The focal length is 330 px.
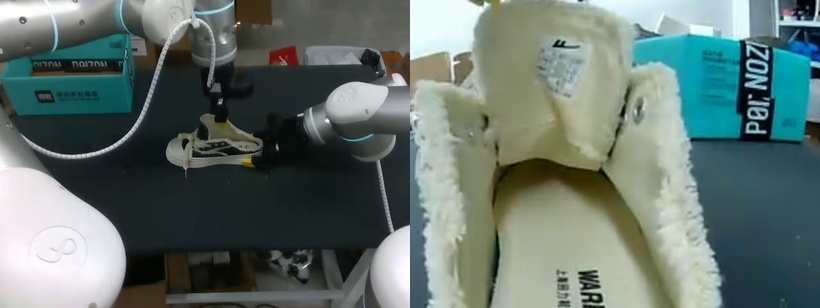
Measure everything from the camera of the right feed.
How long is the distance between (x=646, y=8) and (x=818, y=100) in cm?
201.8

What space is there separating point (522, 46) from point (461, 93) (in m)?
0.03

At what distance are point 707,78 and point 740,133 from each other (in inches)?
3.73

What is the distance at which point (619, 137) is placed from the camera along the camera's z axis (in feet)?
0.46

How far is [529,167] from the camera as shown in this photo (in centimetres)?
15.5

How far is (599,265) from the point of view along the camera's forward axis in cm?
11.2

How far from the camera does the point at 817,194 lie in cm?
28.3

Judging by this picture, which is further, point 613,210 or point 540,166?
point 540,166

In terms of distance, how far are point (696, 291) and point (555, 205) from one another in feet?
0.26

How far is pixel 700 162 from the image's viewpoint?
34.9 cm

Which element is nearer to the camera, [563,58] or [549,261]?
[549,261]

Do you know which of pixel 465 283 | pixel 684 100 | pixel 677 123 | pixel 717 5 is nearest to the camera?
pixel 465 283

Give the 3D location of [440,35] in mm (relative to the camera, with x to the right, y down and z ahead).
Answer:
(-1560, -1256, 2708)

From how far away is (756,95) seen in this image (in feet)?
1.45

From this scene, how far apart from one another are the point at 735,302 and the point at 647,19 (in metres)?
3.48

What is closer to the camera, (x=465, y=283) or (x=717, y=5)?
(x=465, y=283)

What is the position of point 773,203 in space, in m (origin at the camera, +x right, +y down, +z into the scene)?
(0.134, 0.033, 0.255)

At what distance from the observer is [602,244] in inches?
4.73

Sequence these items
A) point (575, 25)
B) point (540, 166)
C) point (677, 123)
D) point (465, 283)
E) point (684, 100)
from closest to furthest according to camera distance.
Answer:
1. point (465, 283)
2. point (677, 123)
3. point (575, 25)
4. point (540, 166)
5. point (684, 100)

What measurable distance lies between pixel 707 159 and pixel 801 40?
3.44m

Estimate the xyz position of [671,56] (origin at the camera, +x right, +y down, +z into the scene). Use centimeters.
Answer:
(8.0, -14.5, 45.9)

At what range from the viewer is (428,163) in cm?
8.7

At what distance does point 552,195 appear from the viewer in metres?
0.14
